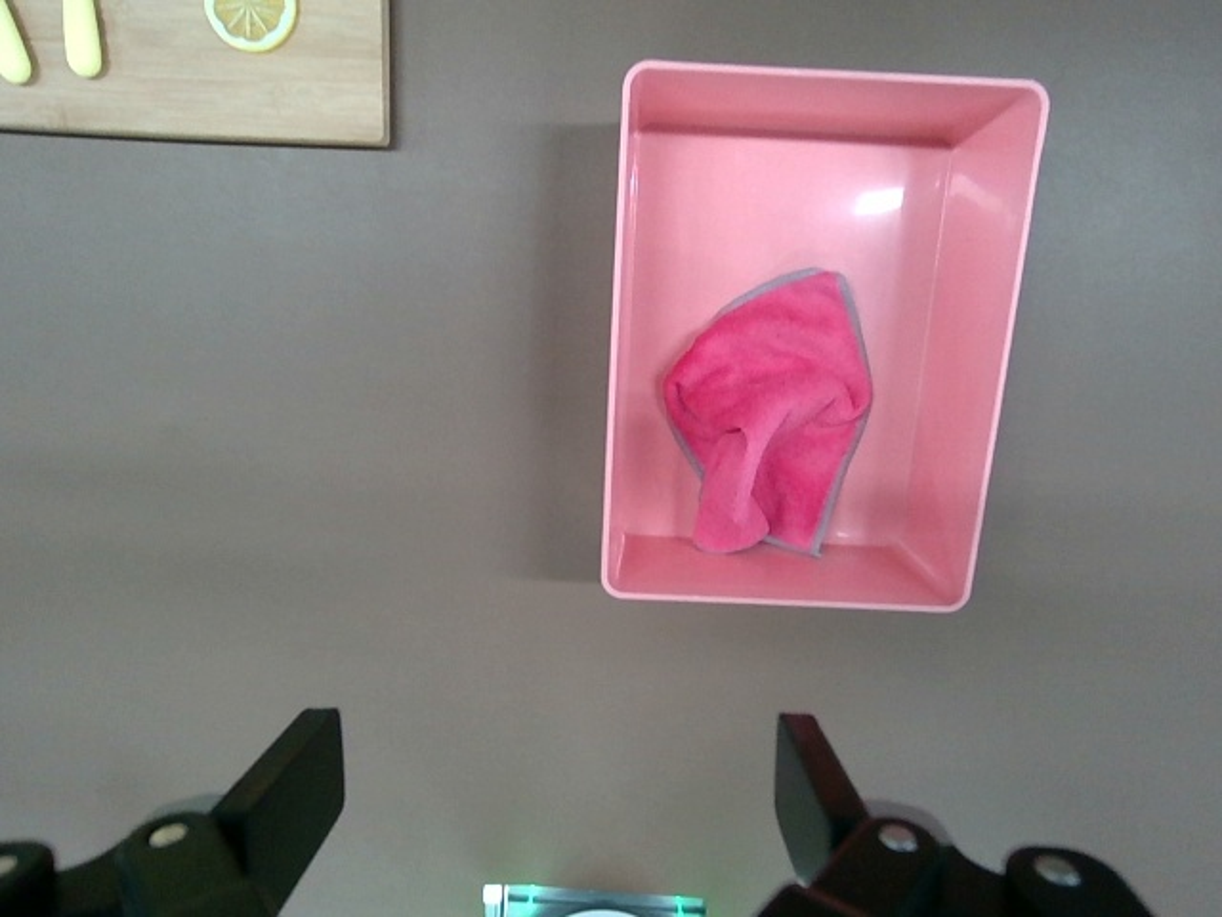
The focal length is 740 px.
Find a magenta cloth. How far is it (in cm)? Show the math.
Pixel: (770, 392)
Opposite edges: (747, 294), (802, 550)
Apparent size = √((802 - 747)² + (550 - 294)²) = 262 px
Physical size ≈ 19.6 cm
Depth = focal length × physical size / apparent size = 740 × 19.6 / 262 = 55.4 cm
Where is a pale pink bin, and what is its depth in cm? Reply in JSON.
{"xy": [892, 180], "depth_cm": 51.7}
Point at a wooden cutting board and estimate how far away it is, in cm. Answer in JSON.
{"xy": [172, 85], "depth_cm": 49.4}
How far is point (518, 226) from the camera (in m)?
0.53
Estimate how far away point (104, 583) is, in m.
0.59
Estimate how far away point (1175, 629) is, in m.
0.59
